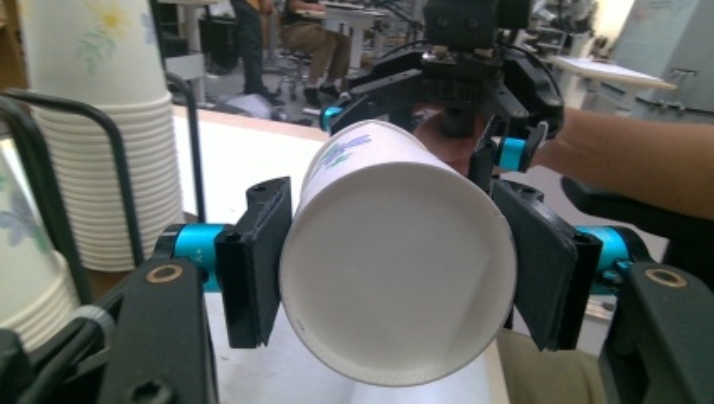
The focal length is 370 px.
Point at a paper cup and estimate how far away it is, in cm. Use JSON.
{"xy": [398, 260], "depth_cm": 8.0}
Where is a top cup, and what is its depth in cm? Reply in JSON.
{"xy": [93, 58], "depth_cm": 18.8}
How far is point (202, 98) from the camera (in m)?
2.69
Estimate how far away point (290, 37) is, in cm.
299.8
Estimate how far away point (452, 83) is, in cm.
22.0
